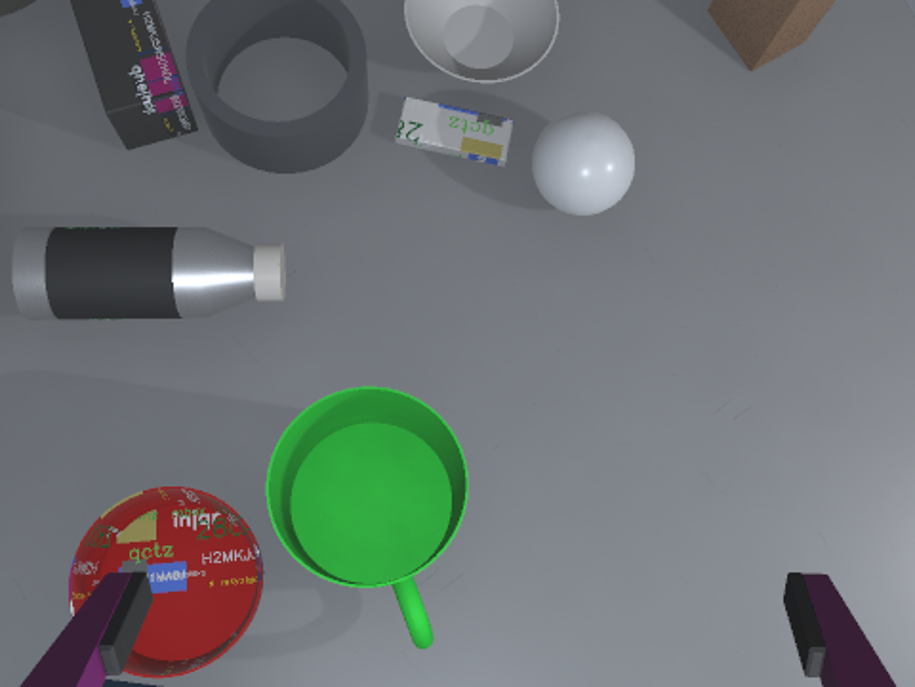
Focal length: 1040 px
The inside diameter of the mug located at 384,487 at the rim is 87 millimetres.
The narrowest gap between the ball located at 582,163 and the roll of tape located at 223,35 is 97 millimetres.
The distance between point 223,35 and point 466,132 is 141 millimetres.
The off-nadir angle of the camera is 14°.
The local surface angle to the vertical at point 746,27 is 0°.
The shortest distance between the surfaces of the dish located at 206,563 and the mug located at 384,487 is 14 millimetres.
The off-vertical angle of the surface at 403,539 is 90°.
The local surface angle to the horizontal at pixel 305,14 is 90°.
